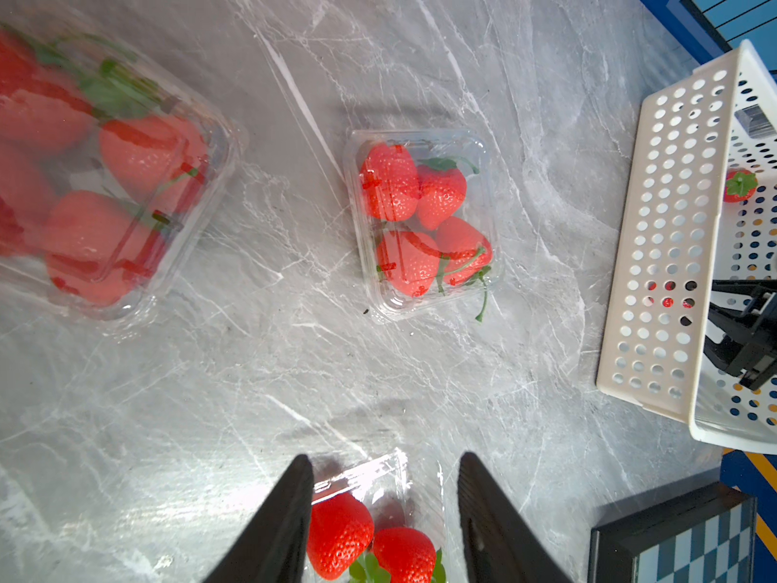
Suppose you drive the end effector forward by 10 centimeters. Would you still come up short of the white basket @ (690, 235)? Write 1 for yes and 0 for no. 1
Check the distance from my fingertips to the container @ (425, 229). 13.4 centimeters.
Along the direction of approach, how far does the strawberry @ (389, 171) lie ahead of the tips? 13.2 centimeters.
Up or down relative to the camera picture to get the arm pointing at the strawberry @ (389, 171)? Up.
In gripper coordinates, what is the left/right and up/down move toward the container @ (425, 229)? Right 2.2 centimeters, up 2.8 centimeters.
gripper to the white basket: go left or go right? Right.
